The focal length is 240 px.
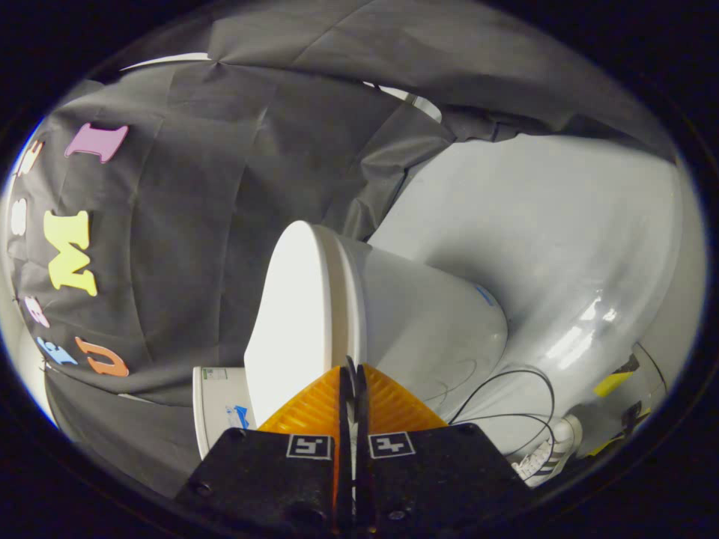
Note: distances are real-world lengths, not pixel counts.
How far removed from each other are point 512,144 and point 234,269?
111.5 cm

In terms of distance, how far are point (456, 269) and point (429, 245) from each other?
0.15 metres

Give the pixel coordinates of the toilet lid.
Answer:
[296,314]

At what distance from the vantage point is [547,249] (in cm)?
37.0

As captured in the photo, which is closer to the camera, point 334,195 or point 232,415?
point 232,415

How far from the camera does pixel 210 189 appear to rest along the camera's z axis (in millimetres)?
717

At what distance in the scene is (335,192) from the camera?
954 mm

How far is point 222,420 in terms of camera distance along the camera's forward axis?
0.37 m

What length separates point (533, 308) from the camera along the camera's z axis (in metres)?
0.37

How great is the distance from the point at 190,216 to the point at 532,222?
105.3 centimetres

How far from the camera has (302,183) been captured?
87.5 cm

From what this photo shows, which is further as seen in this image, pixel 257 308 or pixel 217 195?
pixel 257 308

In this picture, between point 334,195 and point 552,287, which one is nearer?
point 552,287

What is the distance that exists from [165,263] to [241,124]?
67.8 centimetres

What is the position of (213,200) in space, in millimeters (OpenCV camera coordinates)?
(-539, -299, 744)

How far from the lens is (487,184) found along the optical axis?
0.54m

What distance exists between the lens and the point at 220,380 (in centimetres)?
49.1

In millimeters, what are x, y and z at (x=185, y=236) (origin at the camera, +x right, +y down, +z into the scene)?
(-664, -150, 739)
